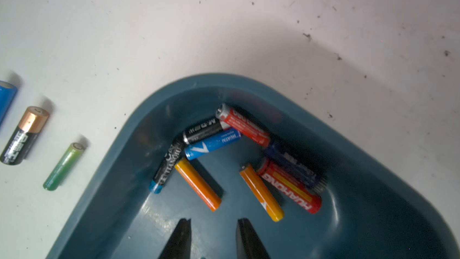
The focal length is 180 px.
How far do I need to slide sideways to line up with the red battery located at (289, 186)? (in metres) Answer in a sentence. The TCP must translate sideways to align with the red battery located at (289, 186), by 0.055 metres right.
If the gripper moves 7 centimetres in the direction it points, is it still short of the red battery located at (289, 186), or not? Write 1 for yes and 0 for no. 0
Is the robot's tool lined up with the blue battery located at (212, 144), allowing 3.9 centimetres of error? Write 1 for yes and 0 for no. 1
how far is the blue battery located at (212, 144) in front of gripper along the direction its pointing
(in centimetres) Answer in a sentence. Ignoring sideways offset, the blue battery located at (212, 144) is ahead of the fingertips along the gripper's axis by 5.2 centimetres.
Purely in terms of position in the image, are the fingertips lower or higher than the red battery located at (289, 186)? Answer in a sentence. The fingertips are lower in the image.
